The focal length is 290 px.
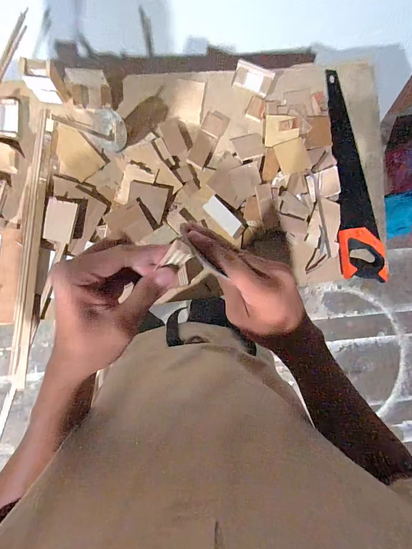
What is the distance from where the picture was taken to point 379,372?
1.59m

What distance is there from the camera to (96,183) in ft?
2.14

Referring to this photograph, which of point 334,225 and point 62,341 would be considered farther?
point 334,225

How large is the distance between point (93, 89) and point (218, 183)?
33.7 centimetres

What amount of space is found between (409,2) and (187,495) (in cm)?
139.6

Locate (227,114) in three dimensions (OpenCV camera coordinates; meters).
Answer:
(0.050, -0.376, 0.680)

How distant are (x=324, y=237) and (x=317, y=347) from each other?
1.444 feet

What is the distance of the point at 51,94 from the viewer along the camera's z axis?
0.61m

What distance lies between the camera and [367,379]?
62.63 inches

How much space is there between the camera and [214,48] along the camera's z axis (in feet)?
3.34

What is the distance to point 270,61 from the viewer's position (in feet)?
3.57

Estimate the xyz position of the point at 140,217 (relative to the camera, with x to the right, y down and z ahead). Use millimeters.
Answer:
(-145, -126, 641)

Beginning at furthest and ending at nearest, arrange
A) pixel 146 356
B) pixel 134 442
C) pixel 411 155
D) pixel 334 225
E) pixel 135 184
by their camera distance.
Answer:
pixel 411 155, pixel 334 225, pixel 135 184, pixel 146 356, pixel 134 442

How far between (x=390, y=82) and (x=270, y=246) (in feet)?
3.17

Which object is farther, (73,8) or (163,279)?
(73,8)

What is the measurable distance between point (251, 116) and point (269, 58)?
60.5 centimetres

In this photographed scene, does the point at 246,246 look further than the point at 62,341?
Yes

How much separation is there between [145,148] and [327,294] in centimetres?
123.9

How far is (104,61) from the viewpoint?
102.3cm

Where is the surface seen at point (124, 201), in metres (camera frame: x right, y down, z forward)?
(-0.180, -0.162, 0.639)

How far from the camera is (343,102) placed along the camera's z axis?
0.71 m

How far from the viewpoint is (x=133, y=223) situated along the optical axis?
0.64 meters

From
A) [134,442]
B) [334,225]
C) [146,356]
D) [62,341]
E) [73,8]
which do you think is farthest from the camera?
[73,8]
